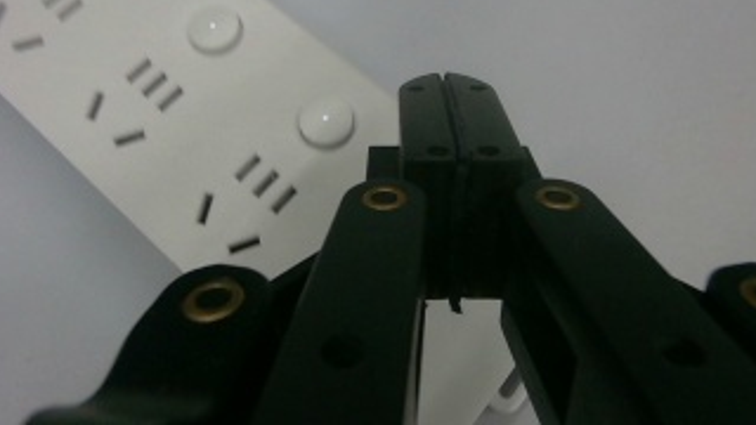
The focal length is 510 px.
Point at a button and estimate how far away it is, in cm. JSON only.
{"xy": [327, 114], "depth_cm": 13.7}
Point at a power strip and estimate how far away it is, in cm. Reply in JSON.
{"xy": [194, 102], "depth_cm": 13.7}
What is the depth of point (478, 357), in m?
0.118
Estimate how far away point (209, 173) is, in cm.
13.1
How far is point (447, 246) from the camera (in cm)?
8.6
